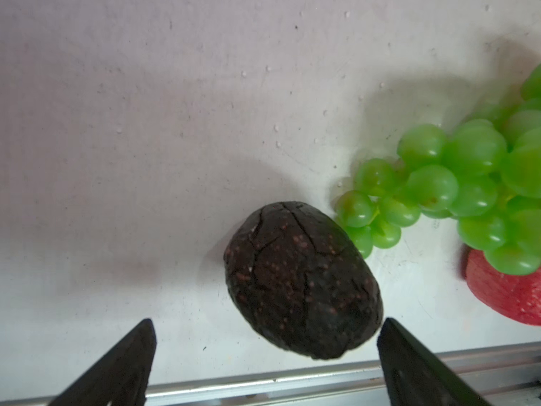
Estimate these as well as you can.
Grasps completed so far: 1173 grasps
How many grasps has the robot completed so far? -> The robot has completed 1173 grasps so far.
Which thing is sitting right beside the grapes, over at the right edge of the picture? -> A red rounded object, partly cut off by the edge of the picture, is next to the grapes.
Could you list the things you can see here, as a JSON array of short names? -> ["dark brown cracked oval object resembling an avocado", "bunch of green grapes", "red rounded object", "pale surface", "metallic-looking edge strip", "two dark gripper fingers"]
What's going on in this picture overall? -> A dark, cracked oval object that looks like an avocado lies on a pale surface, with a bunch of green grapes and part of a red rounded object to its right. Two dark gripper fingers reach in from the bottom of the view, and a shiny strip runs along the lower edge of the surface.
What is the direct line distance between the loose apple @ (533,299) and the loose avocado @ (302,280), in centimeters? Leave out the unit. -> 15.3
